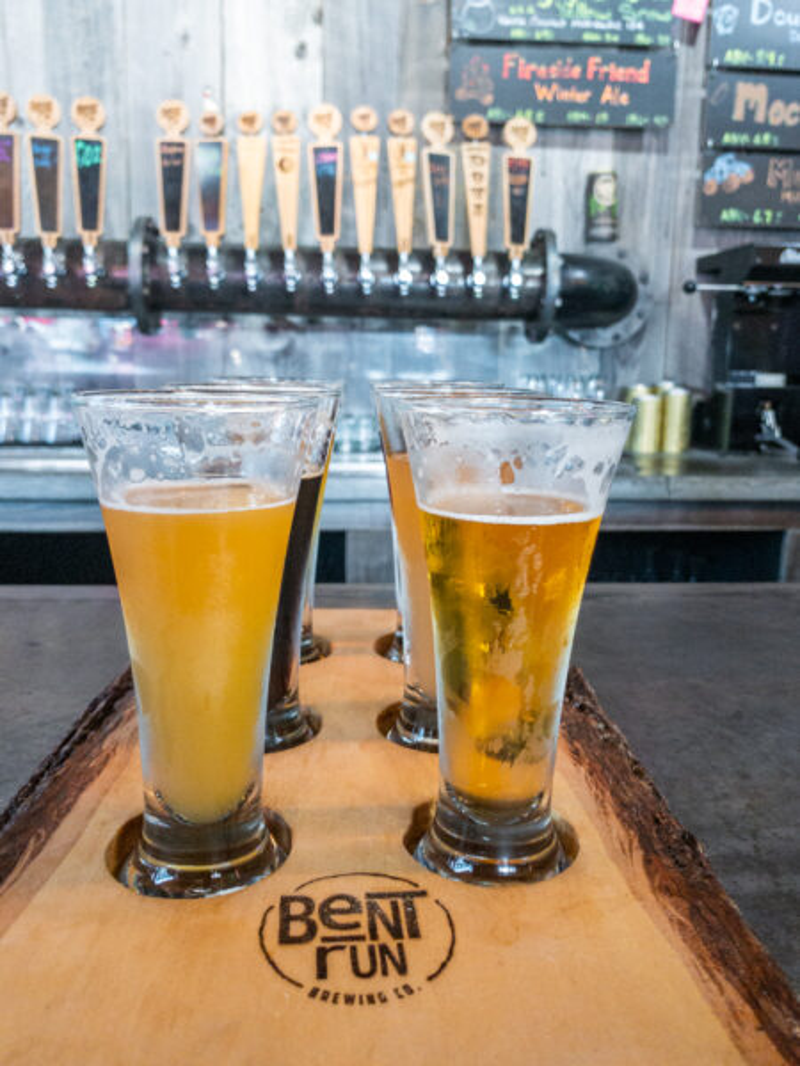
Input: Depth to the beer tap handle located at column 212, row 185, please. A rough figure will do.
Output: Approx. 259 centimetres.
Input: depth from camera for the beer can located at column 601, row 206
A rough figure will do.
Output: Approx. 297 centimetres.
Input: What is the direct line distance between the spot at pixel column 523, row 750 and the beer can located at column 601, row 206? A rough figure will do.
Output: Approx. 217 centimetres.
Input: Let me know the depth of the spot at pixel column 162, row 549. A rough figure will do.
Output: Approx. 99 centimetres.
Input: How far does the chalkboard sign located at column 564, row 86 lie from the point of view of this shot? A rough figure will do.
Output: Approx. 295 centimetres.
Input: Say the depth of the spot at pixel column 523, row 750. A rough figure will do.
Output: Approx. 102 centimetres.
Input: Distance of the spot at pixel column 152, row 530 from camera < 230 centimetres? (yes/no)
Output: Yes.
